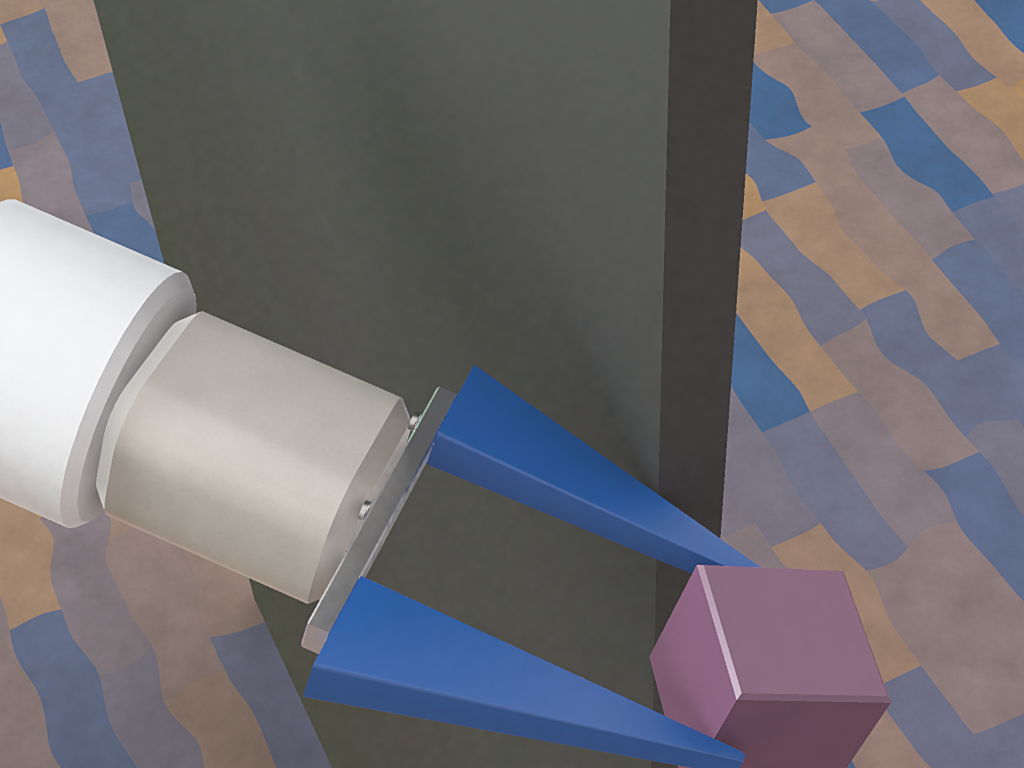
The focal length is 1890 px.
Distance of the spot at <90, 761> from camera < 40 in? Yes or no?

No.

Out of the spot at <685, 596> and the spot at <294, 107>, which is closer in?

The spot at <685, 596>.

I want to know how far the spot at <665, 640> is from the camera. A rough figure will do.

Approximately 19 in.

Which one is farther, camera-wise: the spot at <1006, 332> or the cube seen at <771, 665>?

The spot at <1006, 332>.

Is distance camera to the spot at <60, 329> smaller than 10 in? Yes or no?

No.

I'd like the distance from the camera to the spot at <245, 345>. A rough figure will do.

Approximately 18 in.

